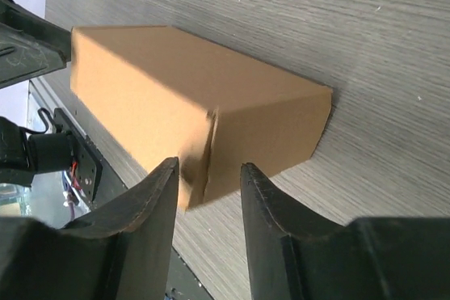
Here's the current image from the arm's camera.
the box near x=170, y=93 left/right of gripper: left
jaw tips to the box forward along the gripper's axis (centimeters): 2.3
